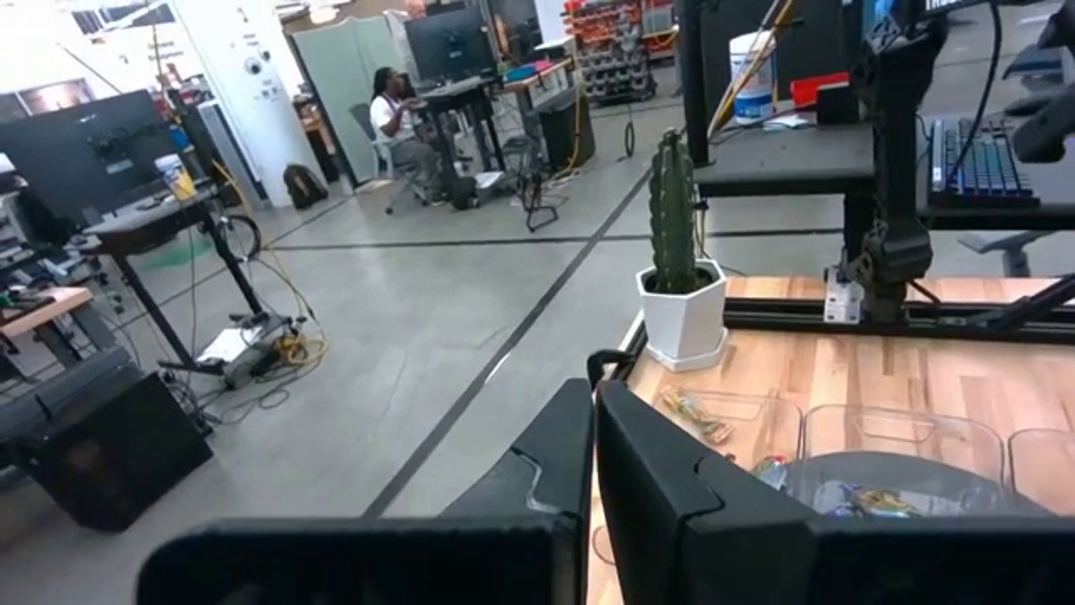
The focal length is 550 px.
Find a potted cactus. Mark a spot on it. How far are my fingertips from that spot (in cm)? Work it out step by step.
Where the fingertips would meet: pixel (592, 403), depth ~ 11.0 cm
Potted cactus: pixel (681, 284), depth ~ 85.7 cm
Forward = object depth - fingertip depth = 85.7 - 11.0 = 74.7 cm
Right of the fingertips ~ 20.8 cm
Down from the fingertips ~ -5.5 cm
Distance = sqrt(forward**2 + right**2 + down**2) = sqrt(74.7**2 + 20.8**2 + (-5.5)**2) = 77.7 cm
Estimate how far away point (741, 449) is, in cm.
71.1
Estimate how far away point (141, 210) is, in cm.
277.1
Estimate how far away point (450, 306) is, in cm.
324.1
